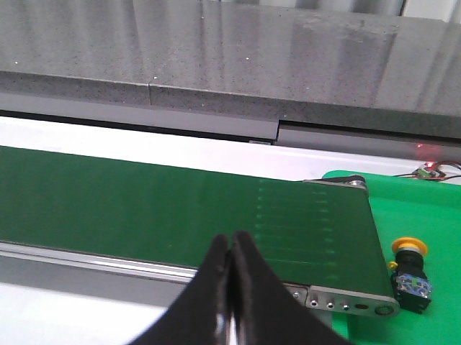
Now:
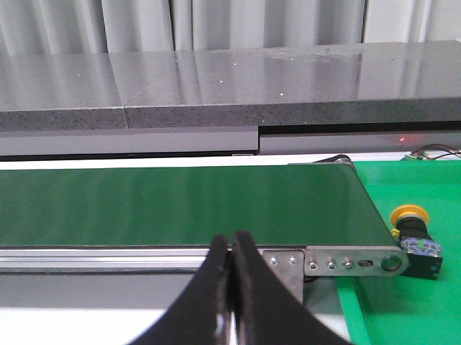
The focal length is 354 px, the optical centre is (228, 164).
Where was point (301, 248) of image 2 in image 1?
[305, 286]
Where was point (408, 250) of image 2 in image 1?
[402, 286]
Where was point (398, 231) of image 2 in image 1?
[396, 264]
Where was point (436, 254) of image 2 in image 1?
[426, 295]
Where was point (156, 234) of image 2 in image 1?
[177, 251]
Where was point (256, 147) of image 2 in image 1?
[274, 137]
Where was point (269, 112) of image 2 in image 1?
[292, 108]
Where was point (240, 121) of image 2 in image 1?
[262, 113]
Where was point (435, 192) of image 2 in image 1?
[439, 215]
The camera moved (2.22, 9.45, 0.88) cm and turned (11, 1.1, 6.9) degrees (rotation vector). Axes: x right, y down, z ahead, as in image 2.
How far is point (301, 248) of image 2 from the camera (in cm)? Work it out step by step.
Match in image 1: (305, 286)
Lens distortion: small
Corrected for the turn = (305, 286) rotated by (-11, -1.1, -6.9) degrees = (324, 356)
Parallax in y = 356 - 248 = 108 px
Pixels from centre = 356 - 164 = 192 px
Depth = (focal length · move down - pixels from centre · move ahead) / parallax = (354 · 9.45 - 192 · 0.88) / 108 = (3345.3 - 168.96) / 108 = 3176.34 / 108 = 29.4 cm
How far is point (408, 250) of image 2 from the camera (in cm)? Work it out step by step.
Match in image 1: (402, 286)
Lens distortion: small
Corrected for the turn = (402, 286) rotated by (-11, -1.1, -6.9) degrees = (426, 342)
Parallax in y = 342 - 250 = 92 px
Pixels from centre = 342 - 164 = 178 px
Depth = (focal length · move down - pixels from centre · move ahead) / parallax = (354 · 9.45 - 178 · 0.88) / 92 = (3345.3 - 156.64) / 92 = 3188.66 / 92 = 34.7 cm
